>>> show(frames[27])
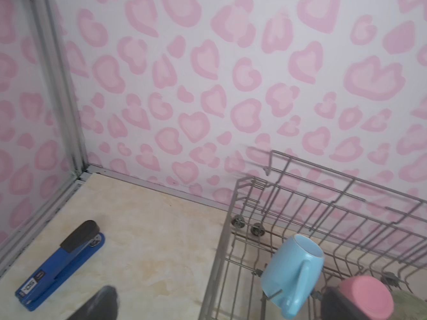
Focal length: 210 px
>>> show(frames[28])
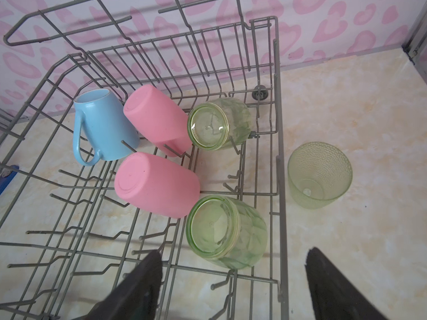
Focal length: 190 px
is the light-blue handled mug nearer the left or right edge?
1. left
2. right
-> 1
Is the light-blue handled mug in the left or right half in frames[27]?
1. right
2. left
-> 1
